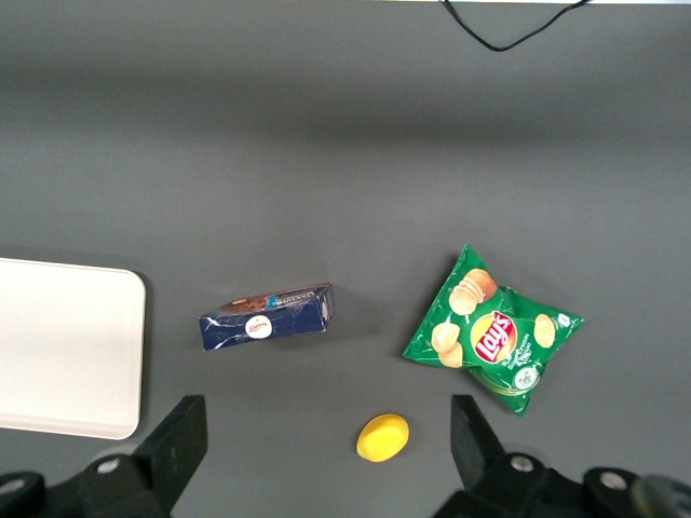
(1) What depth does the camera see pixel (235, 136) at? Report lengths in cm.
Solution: 57 cm
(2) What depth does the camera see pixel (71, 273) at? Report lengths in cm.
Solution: 59 cm
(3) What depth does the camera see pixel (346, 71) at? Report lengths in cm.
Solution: 57 cm
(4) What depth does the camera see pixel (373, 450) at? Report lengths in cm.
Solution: 59 cm
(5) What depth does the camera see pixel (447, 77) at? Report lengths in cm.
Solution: 57 cm
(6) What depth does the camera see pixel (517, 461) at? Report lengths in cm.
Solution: 10 cm
